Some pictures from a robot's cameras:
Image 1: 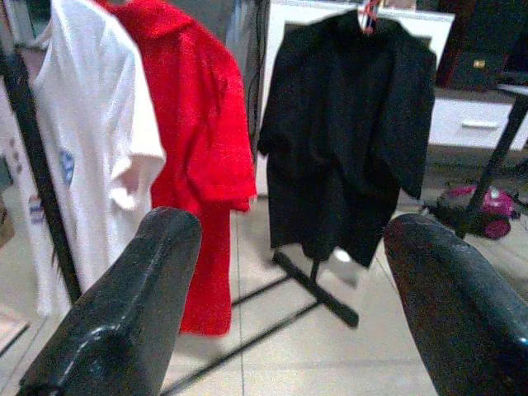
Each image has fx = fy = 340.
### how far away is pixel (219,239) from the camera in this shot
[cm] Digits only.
56.2

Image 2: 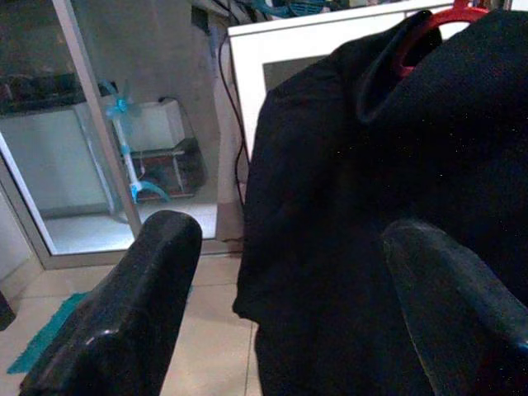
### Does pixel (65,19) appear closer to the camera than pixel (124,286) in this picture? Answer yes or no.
no

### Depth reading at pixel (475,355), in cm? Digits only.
6.4

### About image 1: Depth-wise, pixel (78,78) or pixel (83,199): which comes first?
pixel (78,78)

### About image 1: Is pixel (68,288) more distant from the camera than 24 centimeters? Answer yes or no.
yes

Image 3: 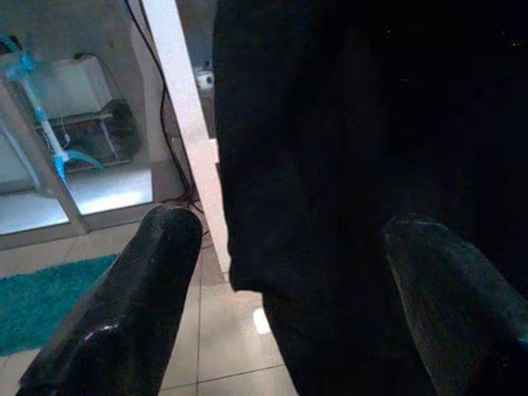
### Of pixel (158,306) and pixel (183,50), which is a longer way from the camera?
pixel (183,50)

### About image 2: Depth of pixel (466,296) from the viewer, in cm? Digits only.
6.6

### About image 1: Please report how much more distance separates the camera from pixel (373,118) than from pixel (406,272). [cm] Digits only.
67.2

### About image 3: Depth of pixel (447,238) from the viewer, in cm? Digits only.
8.1

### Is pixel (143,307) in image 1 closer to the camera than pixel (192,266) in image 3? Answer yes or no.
yes

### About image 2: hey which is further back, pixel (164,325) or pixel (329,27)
pixel (329,27)

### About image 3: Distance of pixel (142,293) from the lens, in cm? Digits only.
6.3

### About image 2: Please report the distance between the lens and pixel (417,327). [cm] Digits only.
8.4

